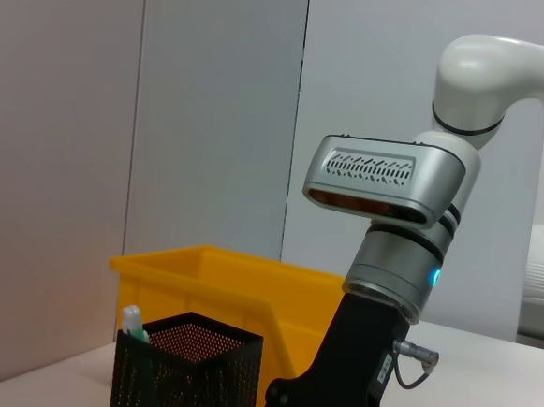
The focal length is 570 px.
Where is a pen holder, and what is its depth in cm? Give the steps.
Pixel: (186, 367)
Edges: (114, 363), (260, 363)
Span in pixels = 260 - 114 = 146 px
Physical span: about 9.7 cm
Distance = focal length * physical span / span in pixels = 570 * 9.7 / 146 = 37.9 cm
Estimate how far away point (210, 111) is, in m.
0.766
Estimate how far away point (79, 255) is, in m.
0.594
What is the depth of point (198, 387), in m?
0.347
